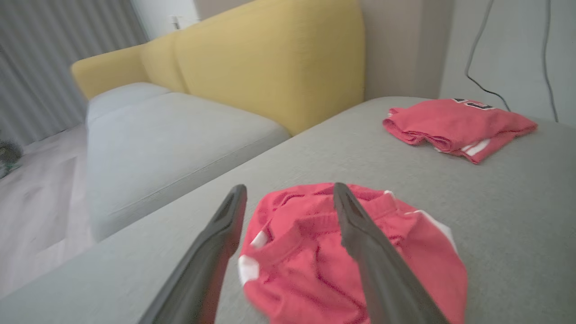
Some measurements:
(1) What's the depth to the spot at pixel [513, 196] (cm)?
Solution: 27.0 centimeters.
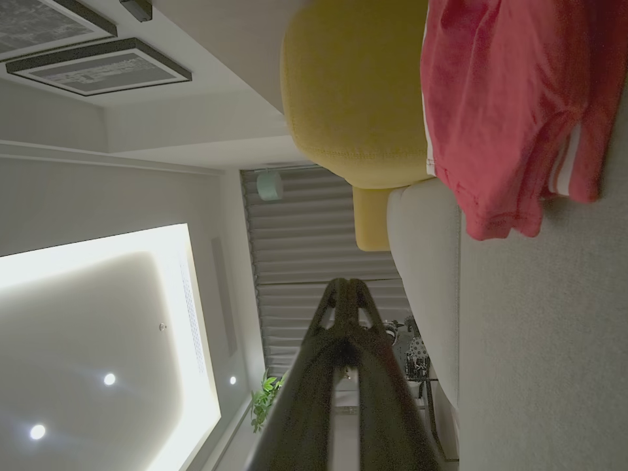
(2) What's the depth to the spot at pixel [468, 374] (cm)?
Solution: 42.8 centimeters.
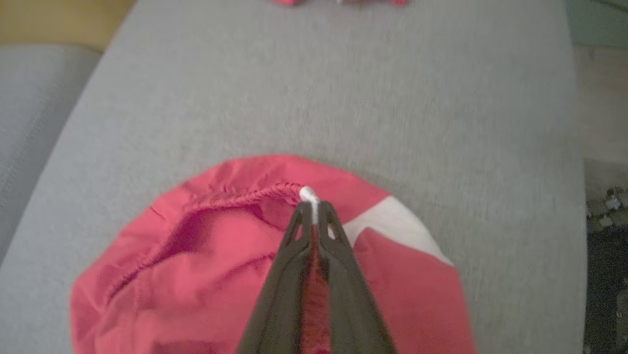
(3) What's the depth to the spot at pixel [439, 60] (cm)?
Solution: 18.1 centimeters.
